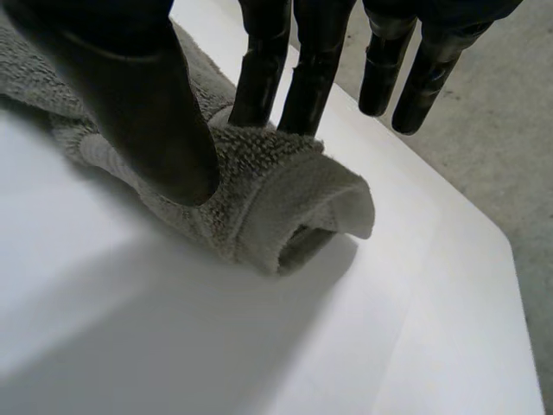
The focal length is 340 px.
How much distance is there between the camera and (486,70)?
0.533 meters

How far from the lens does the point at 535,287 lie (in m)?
0.581

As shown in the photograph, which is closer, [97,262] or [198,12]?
[97,262]

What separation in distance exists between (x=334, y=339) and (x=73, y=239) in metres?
0.136

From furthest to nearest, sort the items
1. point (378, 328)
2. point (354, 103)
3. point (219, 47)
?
point (354, 103) → point (219, 47) → point (378, 328)

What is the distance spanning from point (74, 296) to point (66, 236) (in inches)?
1.05

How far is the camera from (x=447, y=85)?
1.856 ft

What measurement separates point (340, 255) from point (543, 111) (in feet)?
1.618

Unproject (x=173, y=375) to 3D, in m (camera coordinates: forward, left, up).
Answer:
(0.128, 0.038, -0.064)

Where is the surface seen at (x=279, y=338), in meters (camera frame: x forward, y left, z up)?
(0.162, -0.003, -0.064)

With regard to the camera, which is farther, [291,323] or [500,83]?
[500,83]

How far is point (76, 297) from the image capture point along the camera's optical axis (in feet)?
0.415

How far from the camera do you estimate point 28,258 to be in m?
0.126

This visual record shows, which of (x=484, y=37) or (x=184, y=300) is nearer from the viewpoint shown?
(x=184, y=300)

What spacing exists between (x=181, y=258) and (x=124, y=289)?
0.029m

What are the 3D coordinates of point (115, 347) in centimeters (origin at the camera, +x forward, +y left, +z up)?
(12.3, 5.7, -5.2)

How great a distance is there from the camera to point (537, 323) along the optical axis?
23.41 inches

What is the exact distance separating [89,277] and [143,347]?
0.035 m

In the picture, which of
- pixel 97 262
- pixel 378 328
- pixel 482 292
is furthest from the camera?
pixel 482 292

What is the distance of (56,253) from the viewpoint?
13.2cm

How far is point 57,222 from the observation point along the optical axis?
0.140m

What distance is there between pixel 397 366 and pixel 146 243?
15.8 cm

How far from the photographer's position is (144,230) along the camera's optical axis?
0.521 ft
